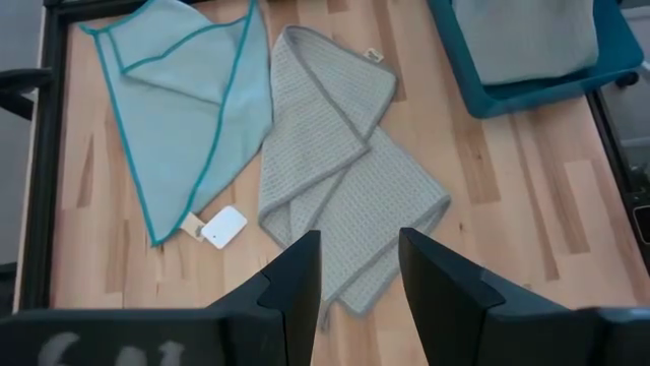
Q1. Moving the white tag at (226,224) away from the photo's centre by pulling: which side is the puller on, left or right?
A1. left

Q2. To centre the white tag at (226,224) in view, should the wrist camera pan left or right?
A2. left

